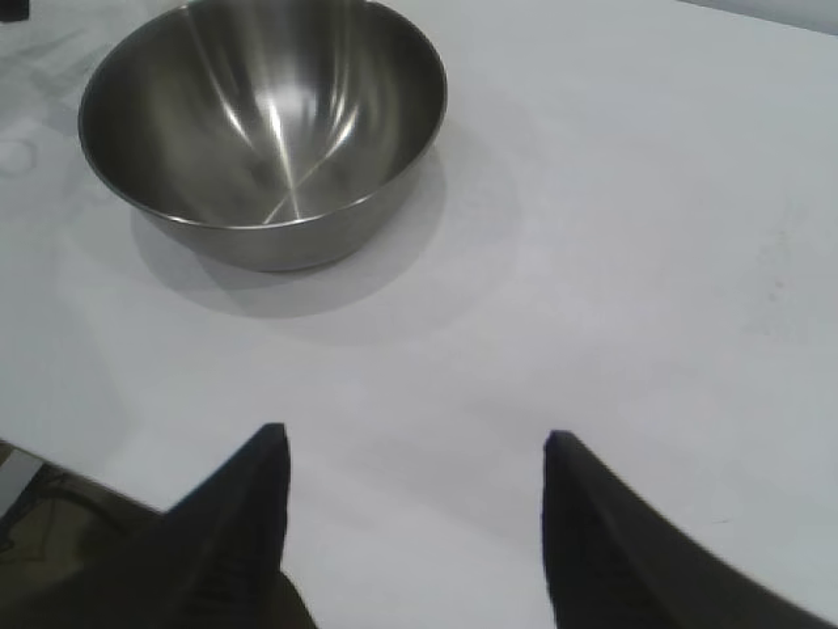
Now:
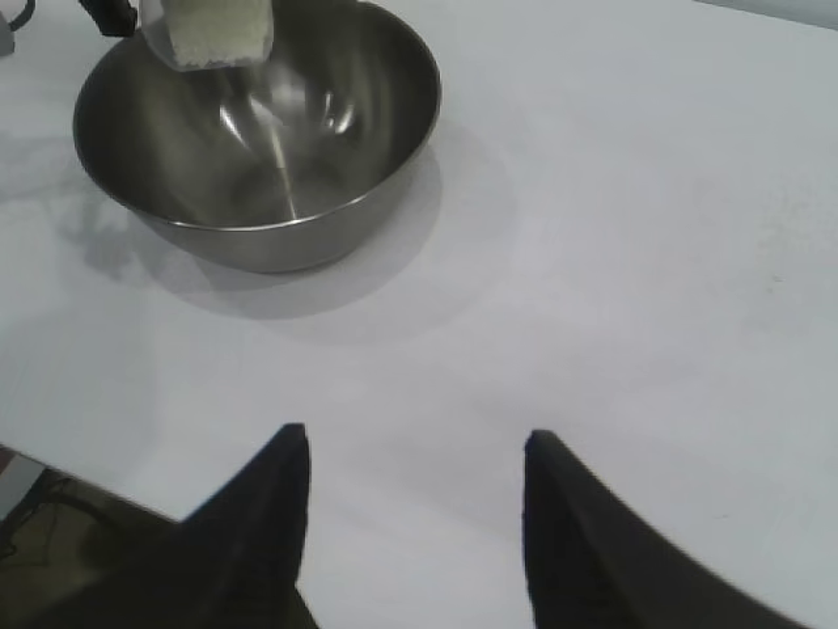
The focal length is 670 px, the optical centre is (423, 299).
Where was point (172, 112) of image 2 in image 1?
[177, 108]
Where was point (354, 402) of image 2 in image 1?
[354, 403]
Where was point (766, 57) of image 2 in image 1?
[772, 64]
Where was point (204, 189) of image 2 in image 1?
[208, 186]
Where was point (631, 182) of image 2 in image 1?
[635, 187]
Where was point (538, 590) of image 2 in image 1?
on the gripper
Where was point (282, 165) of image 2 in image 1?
[286, 164]
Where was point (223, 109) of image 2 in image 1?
[228, 107]
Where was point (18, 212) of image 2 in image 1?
[21, 206]
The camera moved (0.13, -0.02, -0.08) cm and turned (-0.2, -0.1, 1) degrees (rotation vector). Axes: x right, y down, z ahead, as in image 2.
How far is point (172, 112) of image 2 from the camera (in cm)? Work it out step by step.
In image 1: (177, 108)
Lens distortion: small
Corrected for the turn = (177, 108) rotated by (0.2, 0.1, -1) degrees = (175, 110)
Shift in x = 175 − 172 = 3 px, too small to triangulate
Depth ≈ 32.8 cm
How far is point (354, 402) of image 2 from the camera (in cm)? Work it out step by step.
In image 1: (354, 403)
Lens distortion: small
Corrected for the turn = (354, 403) rotated by (0.2, 0.1, -1) degrees = (357, 402)
Shift in x = 357 − 354 = 3 px, too small to triangulate
Depth ≈ 27.8 cm
